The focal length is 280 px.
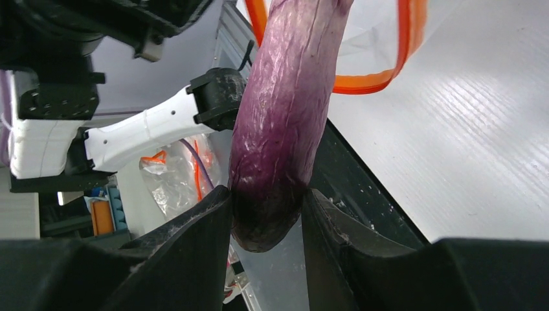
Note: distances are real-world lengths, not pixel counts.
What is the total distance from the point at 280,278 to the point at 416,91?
0.473 m

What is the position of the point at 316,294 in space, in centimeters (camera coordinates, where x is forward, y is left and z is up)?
(9.2, -1.5, -4.6)

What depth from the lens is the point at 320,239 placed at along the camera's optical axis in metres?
0.084

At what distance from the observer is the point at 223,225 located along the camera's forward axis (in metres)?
0.103

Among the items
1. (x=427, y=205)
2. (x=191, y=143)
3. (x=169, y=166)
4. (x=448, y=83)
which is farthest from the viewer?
(x=169, y=166)

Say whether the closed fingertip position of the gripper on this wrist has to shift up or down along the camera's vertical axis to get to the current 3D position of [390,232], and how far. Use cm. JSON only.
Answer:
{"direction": "down", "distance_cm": 7.8}

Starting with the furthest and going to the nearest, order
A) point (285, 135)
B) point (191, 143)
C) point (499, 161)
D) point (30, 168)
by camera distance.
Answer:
1. point (191, 143)
2. point (30, 168)
3. point (499, 161)
4. point (285, 135)

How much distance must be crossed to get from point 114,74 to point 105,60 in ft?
0.125

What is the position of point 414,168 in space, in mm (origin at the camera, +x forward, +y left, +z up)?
(305, -156, -16)

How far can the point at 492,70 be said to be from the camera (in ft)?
0.764

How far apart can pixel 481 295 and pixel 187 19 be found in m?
0.155

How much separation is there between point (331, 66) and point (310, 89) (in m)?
0.014

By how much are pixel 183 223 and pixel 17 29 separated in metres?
0.206

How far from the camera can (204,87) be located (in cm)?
39.3

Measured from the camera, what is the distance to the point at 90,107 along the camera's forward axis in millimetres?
261

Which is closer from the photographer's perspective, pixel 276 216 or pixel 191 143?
pixel 276 216

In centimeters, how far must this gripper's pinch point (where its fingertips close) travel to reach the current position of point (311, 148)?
3.7

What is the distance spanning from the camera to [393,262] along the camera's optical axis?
0.042 metres

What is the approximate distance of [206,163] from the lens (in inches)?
32.45

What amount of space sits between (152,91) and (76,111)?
47.1cm

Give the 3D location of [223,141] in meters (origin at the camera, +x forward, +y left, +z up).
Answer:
(0.719, 0.125, 0.033)

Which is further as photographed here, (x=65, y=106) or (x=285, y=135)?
(x=65, y=106)

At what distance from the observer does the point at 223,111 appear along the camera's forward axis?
14.94 inches

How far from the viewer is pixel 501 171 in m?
0.238

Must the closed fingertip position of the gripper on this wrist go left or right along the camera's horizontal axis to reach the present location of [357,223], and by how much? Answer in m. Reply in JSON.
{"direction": "right", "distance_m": 0.029}

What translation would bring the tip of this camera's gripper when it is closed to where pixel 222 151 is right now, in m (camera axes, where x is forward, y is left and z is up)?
(0.583, 0.128, 0.026)

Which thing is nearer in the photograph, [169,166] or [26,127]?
[26,127]
